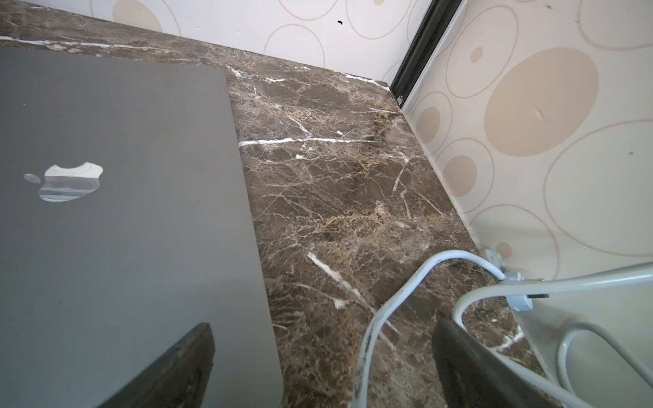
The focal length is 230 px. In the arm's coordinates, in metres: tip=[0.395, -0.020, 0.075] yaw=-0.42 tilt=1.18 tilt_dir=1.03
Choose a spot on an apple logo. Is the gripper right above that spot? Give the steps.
Apple logo: pixel (65, 182)
Going straight down, the gripper lands at: (298, 356)
Offset right in the image ≈ -0.163 m
Offset up in the image ≈ 0.081 m
Image right, in the arm's axes = (cos(yaw), sin(yaw)) = (cos(-0.42), sin(-0.42)) = (0.913, -0.408)
Image up, in the arm's axes = (-sin(yaw), cos(yaw)) = (0.408, 0.913)
Move = offset right * image right + offset up * image up = -0.163 * (0.913, -0.408) + 0.081 * (0.408, 0.913) = (-0.116, 0.140) m
New position = tip + move = (0.395, -0.020) + (-0.116, 0.140) = (0.279, 0.120) m
Distance to move = sqrt((-0.116)^2 + 0.140^2) = 0.182 m
Lined up (within 0.02 m)? 0.182 >= 0.02, so no
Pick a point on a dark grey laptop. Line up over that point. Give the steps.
Dark grey laptop: pixel (116, 211)
Going straight down, the gripper lands at: (298, 356)
Offset right in the image ≈ -0.127 m
Offset up in the image ≈ 0.066 m
Image right, in the arm's axes = (cos(yaw), sin(yaw)) = (cos(-0.42), sin(-0.42)) = (0.913, -0.408)
Image up, in the arm's axes = (-sin(yaw), cos(yaw)) = (0.408, 0.913)
Move = offset right * image right + offset up * image up = -0.127 * (0.913, -0.408) + 0.066 * (0.408, 0.913) = (-0.089, 0.112) m
New position = tip + move = (0.395, -0.020) + (-0.089, 0.112) = (0.306, 0.092) m
Distance to move = sqrt((-0.089)^2 + 0.112^2) = 0.143 m
Lined up before moving (within 0.02 m)? 0.143 >= 0.02, so no
